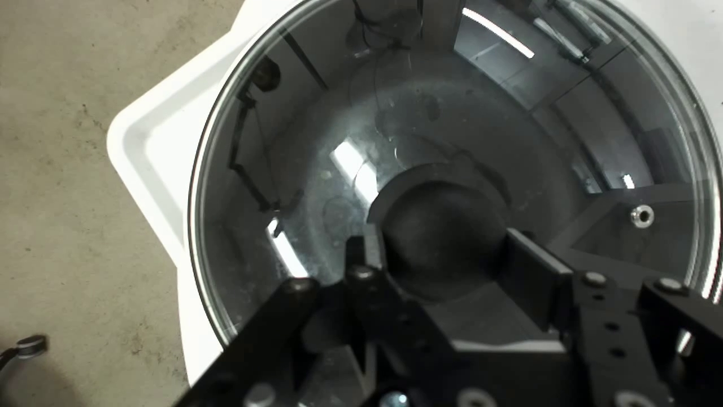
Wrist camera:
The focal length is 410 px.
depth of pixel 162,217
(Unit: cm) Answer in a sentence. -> From where the picture was taken, pixel 162,217 is about 32.2 centimetres away.
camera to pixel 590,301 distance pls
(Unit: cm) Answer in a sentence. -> Looking through the camera, pixel 590,301 is about 10.8 centimetres away.
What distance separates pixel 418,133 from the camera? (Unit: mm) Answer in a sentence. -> The camera is separated from pixel 418,133 by 211 millimetres.
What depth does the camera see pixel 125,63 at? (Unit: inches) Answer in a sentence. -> Pixel 125,63 appears at a camera distance of 42.5 inches.
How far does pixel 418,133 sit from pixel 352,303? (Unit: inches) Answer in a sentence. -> The actual distance between pixel 352,303 and pixel 418,133 is close to 4.7 inches.
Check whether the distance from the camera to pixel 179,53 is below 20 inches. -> no
